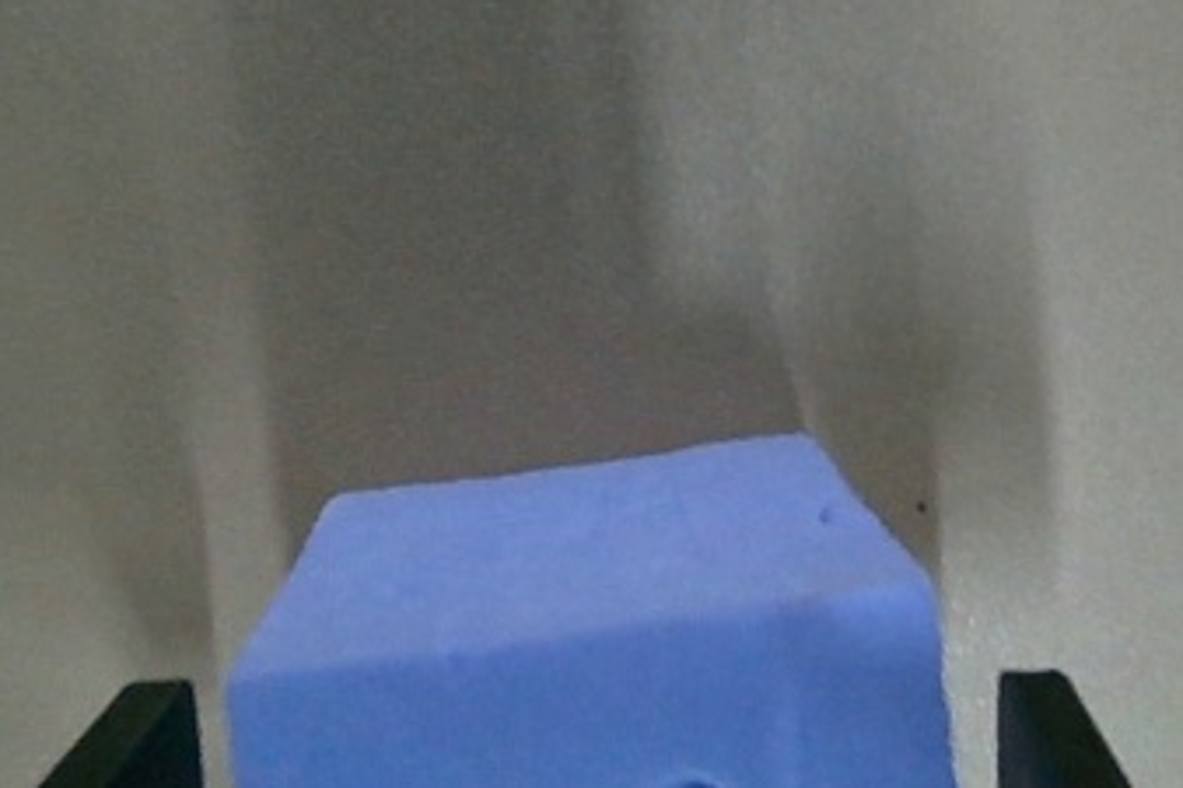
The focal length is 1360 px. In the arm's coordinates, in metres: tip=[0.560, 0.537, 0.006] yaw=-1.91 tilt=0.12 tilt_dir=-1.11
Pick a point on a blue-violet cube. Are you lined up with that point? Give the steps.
Blue-violet cube: at (600, 754)
Going straight down, the gripper lands at: (601, 691)
Gap right in the image: about -0.001 m
Gap up in the image: about 0.015 m, ignoring height (the point only appears below the landing spot because of the viewpoint)
Image right, in the arm's axes = (cos(yaw), sin(yaw)) = (cos(-1.91), sin(-1.91)) = (-0.333, -0.943)
Image up, in the arm's axes = (-sin(yaw), cos(yaw)) = (0.943, -0.333)
Move = gap right * image right + gap up * image up = -0.001 * (-0.333, -0.943) + 0.015 * (0.943, -0.333) = (0.014, -0.004) m
New position = tip + move = (0.560, 0.537) + (0.014, -0.004) = (0.574, 0.533) m
Length of the move = sqrt(0.014^2 + (-0.004)^2) = 0.015 m
Lined up (within 0.02 m)? 0.015 < 0.02, so yes
